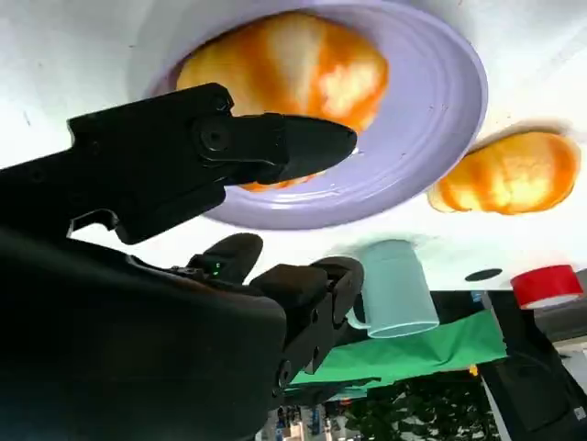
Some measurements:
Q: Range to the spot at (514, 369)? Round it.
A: about 120 cm
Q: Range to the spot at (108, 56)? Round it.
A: about 17 cm
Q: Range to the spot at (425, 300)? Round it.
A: about 38 cm
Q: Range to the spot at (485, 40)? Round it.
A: about 19 cm
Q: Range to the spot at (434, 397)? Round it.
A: about 430 cm
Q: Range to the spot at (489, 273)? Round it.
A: about 58 cm
